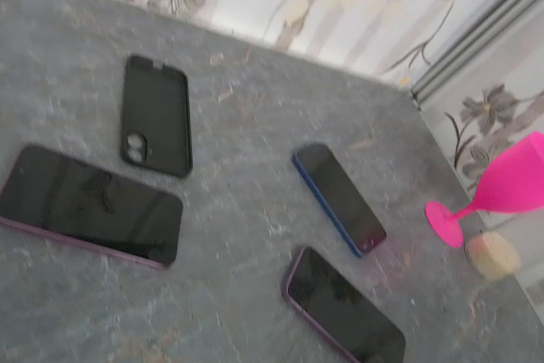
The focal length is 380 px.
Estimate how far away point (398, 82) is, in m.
0.84
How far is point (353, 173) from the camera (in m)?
0.55
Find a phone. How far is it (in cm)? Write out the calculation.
Pixel: (62, 199)
Endpoints: (6, 180), (178, 237)
Size in pixels = √((178 - 6)² + (237 - 180)²) = 181 px
Physical size ≈ 14.6 cm
Depth = focal length · physical size / size in pixels = 380 · 14.6 / 181 = 30.7 cm
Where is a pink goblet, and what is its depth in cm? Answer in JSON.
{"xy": [532, 175], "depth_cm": 46.2}
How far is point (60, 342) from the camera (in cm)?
26.5
